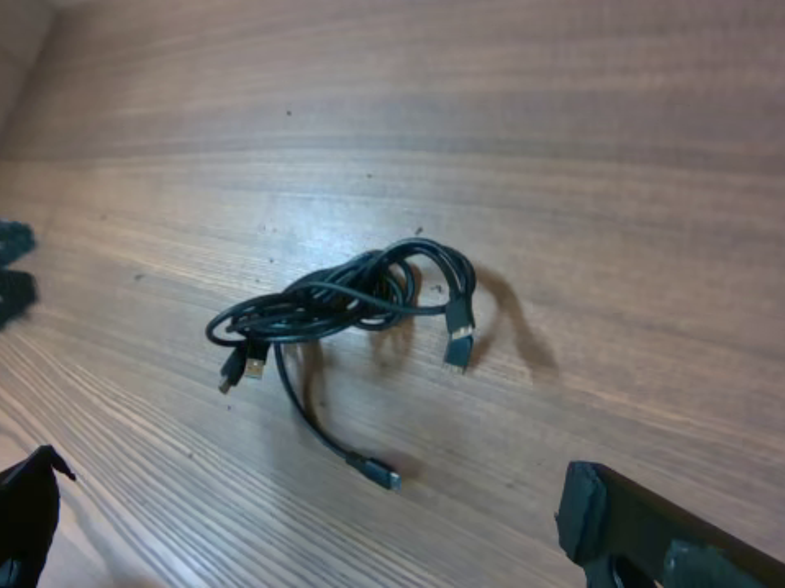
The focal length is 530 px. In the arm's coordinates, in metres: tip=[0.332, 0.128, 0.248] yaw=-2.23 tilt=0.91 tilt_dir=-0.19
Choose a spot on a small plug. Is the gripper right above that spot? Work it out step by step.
Small plug: at (367, 465)
Spot straight below the gripper: (542, 488)
Offset right in the image ≈ -0.107 m
Offset up in the image ≈ 0.014 m
Image right, in the arm's axes = (cos(yaw), sin(yaw)) = (cos(-2.23), sin(-2.23)) = (-0.612, -0.790)
Image up, in the arm's axes = (-sin(yaw), cos(yaw)) = (0.790, -0.612)
Move = offset right × image right + offset up × image up = -0.107 × (-0.612, -0.790) + 0.014 × (0.790, -0.612) = (0.077, 0.076) m
Target = tip + move = (0.332, 0.128) + (0.077, 0.076) = (0.409, 0.204) m
Distance to move = √(0.077² + 0.076²) = 0.108 m
Lined up (within 0.02 m)? 0.108 ≥ 0.02, so no
